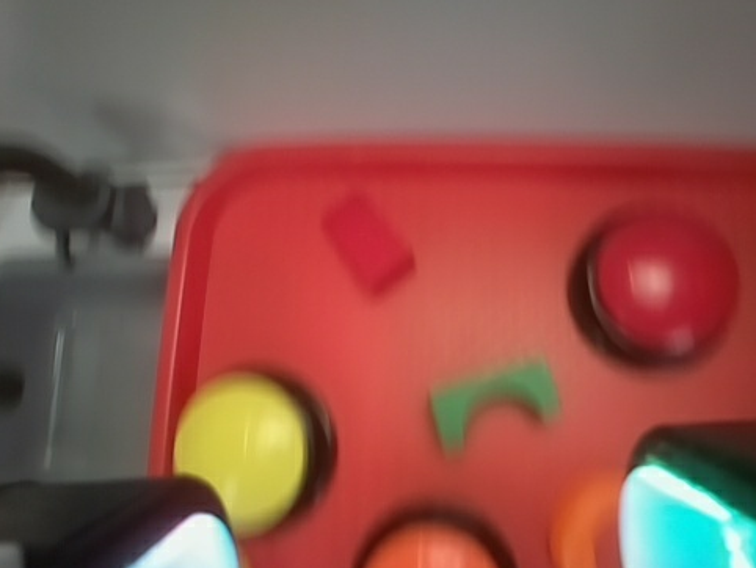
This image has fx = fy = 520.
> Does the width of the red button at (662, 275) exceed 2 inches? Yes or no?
yes
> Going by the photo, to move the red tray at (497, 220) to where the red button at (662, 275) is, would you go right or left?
right
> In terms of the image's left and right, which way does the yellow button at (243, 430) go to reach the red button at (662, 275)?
right
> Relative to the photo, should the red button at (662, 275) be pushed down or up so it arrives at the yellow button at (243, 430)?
down
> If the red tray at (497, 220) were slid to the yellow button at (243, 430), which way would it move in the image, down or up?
down
